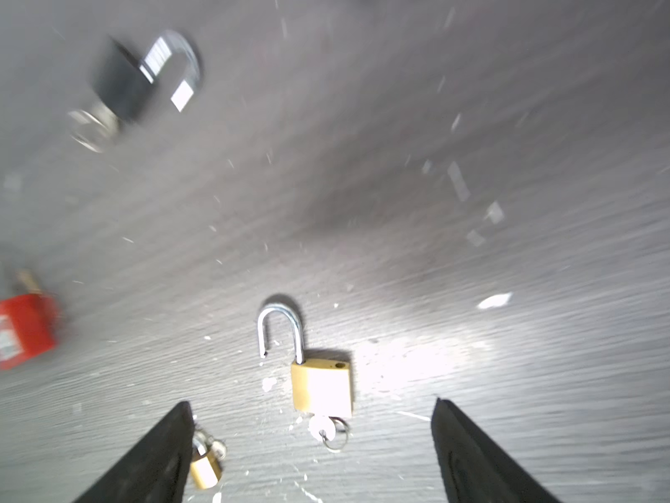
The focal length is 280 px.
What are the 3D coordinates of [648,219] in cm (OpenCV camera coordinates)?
(12.9, -1.2, 12.7)

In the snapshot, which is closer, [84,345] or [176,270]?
[176,270]

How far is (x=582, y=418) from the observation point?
14.3 cm

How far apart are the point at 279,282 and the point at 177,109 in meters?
0.114

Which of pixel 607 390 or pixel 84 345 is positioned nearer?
pixel 607 390

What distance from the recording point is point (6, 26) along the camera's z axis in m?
0.179

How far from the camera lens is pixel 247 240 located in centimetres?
16.6

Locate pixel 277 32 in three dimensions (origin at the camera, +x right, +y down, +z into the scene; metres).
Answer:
(-0.030, -0.106, 0.145)

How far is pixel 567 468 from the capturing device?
0.485ft

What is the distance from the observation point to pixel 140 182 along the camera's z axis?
0.575ft

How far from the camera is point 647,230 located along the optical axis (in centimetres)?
12.8

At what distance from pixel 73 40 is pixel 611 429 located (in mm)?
362

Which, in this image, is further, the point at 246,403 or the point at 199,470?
the point at 246,403

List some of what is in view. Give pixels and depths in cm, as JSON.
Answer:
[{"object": "open brass padlock", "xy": [321, 386], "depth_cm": 16.2}, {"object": "key", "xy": [321, 424], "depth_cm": 17.4}, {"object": "shackle", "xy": [279, 331], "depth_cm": 17.0}, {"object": "table", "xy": [541, 305], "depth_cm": 14.0}]

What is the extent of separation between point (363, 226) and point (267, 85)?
0.088 meters

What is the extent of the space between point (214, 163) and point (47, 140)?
0.448 feet

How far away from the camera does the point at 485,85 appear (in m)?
0.131

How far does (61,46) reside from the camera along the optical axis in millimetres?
173
